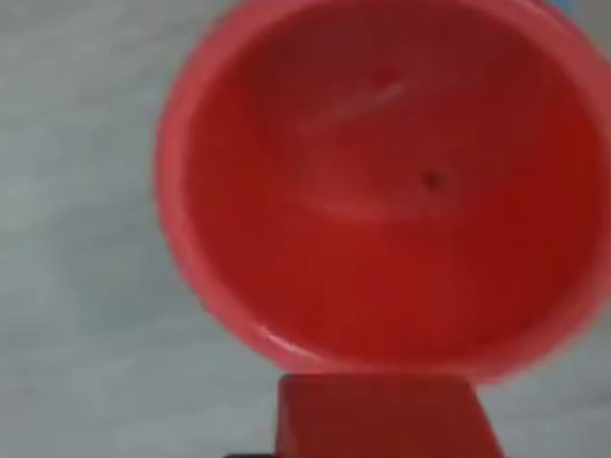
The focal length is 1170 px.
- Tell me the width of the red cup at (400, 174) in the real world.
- Close to 9.6 centimetres.
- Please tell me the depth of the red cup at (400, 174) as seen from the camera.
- About 30.6 centimetres from the camera.
